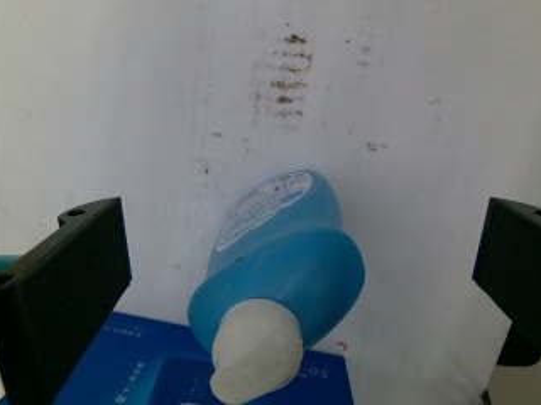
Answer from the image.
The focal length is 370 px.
**Question:** Camera-to-point column 81, row 102 range in inches?
**Answer:** 12

**Question:** Tell me the distance from the viewpoint to point column 538, row 90. Measure in inches.
**Answer:** 11

**Question:** Calculate the distance from point column 81, row 102 to point column 452, row 296. Measure in inches.
**Answer:** 14

**Question:** Distance between point column 154, row 151 and point column 247, row 334 please
Measure in inches.
**Answer:** 9

**Question:** distance from camera to point column 154, row 151 in inches?
**Answer:** 12

**Question:** which is deeper point column 247, row 334 or point column 425, row 132
**Answer:** point column 425, row 132

